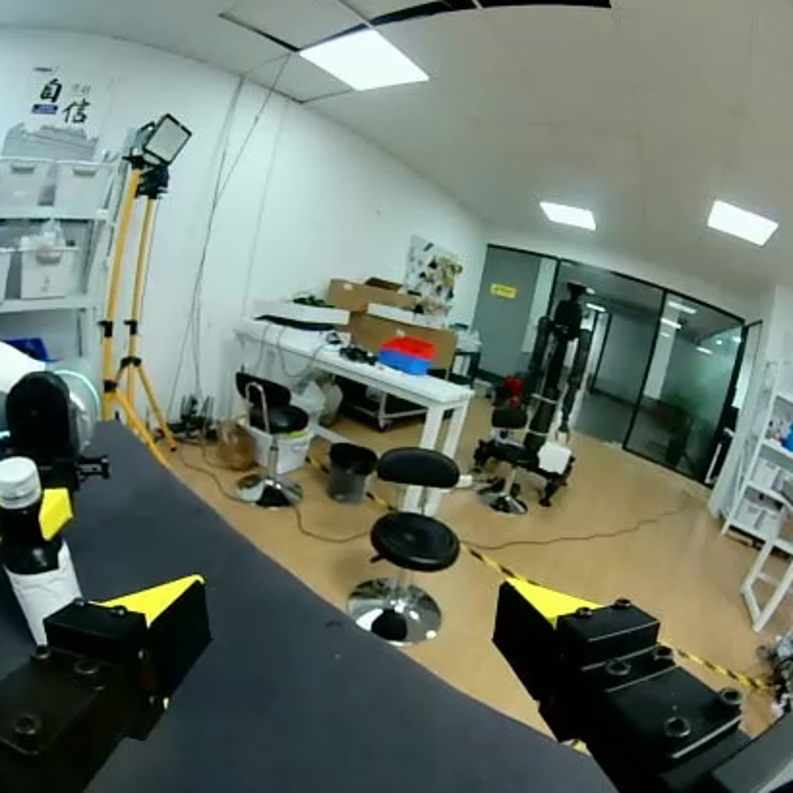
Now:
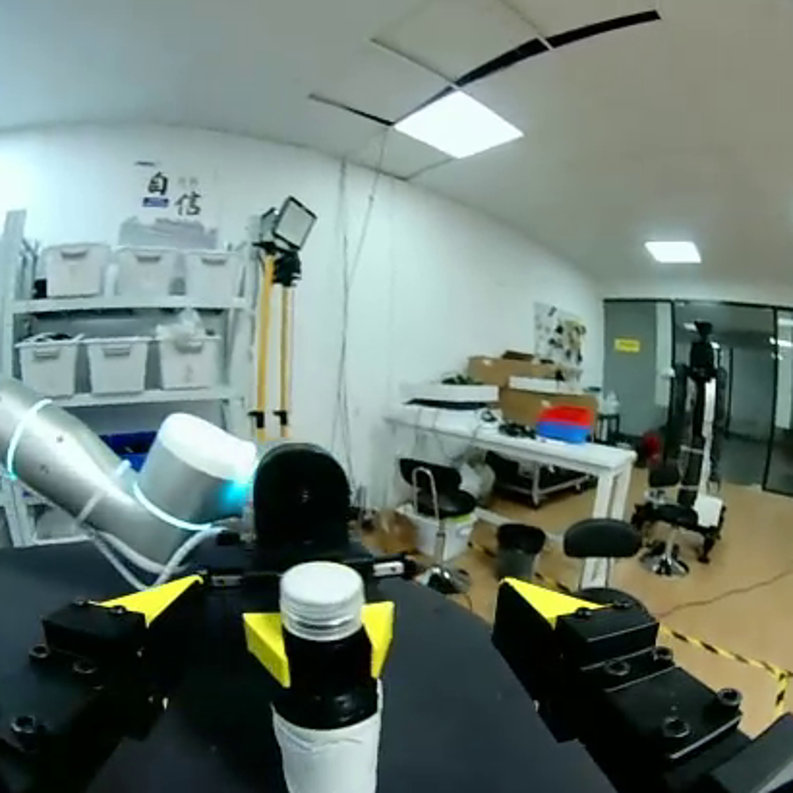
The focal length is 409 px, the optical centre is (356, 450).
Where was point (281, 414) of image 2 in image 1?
[131, 324]
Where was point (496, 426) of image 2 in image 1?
[337, 349]
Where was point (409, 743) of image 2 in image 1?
hidden
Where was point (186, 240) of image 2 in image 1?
[65, 149]
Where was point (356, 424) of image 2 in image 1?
[207, 336]
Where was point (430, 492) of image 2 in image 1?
[261, 406]
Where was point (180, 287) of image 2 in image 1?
[50, 198]
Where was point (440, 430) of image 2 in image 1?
[283, 347]
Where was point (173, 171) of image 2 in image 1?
[68, 78]
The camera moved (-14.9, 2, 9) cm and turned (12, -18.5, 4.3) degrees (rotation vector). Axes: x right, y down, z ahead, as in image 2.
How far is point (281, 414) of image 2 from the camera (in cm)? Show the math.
Same point in image 1: (131, 324)
Lens distortion: too large to triangulate
Depth by eye ≈ 203.0 cm
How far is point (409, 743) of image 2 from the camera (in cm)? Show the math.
Same point in image 1: hidden, so can't triangulate
Depth by eye ≈ 28.4 cm
